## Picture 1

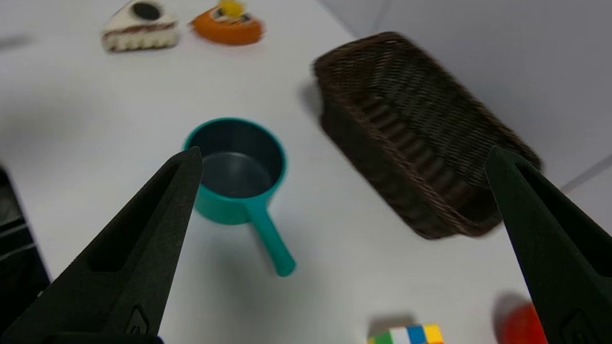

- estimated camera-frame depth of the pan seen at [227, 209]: 39.4 centimetres.
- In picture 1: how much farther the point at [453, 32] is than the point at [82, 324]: 50.9 centimetres.
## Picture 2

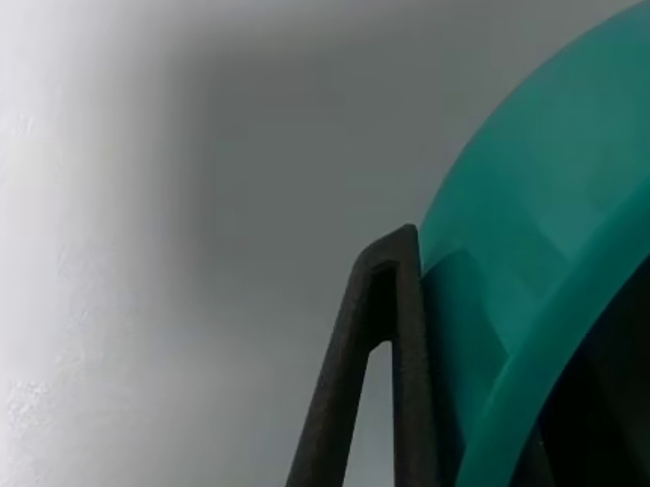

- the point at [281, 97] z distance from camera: 20.3 centimetres.
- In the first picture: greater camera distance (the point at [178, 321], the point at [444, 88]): The point at [444, 88].
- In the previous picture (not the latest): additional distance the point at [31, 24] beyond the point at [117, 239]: 44.0 centimetres.
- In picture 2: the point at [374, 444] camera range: 21.0 centimetres.
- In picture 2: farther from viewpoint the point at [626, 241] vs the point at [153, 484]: The point at [153, 484].
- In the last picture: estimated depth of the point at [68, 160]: 19.4 centimetres.
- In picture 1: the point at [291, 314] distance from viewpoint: 39.5 centimetres.
